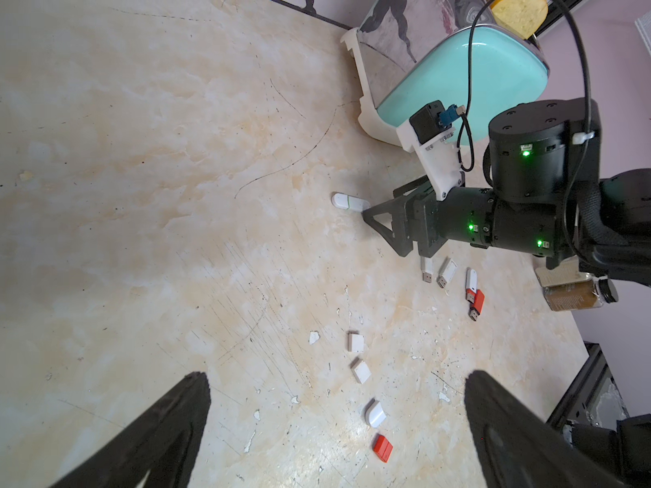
Prompt: farther from camera: point (158, 227) than point (644, 446)?
Response: nope

Prompt: what depth is point (501, 180) at
Measure in centimetres.
Response: approx. 24 cm

Prompt: camera to point (484, 55) distance pls
Measure in centimetres.
Response: approx. 31 cm

Prompt: Work out how far point (348, 381) is from the camera's viewpoint. Measure in centimetres.
Response: approx. 30 cm

Prompt: Quick check: how far is point (501, 180) from point (348, 381)? Measure in centimetres.
Response: approx. 24 cm

